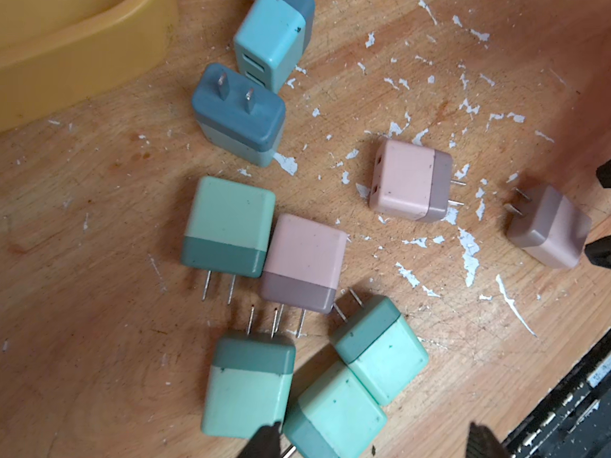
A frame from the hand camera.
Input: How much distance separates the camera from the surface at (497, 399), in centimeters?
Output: 22.5 cm.
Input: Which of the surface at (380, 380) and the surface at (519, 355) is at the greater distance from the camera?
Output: The surface at (519, 355).
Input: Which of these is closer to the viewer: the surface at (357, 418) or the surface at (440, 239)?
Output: The surface at (357, 418).
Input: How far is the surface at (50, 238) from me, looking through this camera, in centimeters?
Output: 21.4 cm.
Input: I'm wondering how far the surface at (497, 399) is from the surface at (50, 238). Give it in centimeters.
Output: 28.4 cm.
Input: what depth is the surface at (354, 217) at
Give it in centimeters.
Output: 23.1 cm.
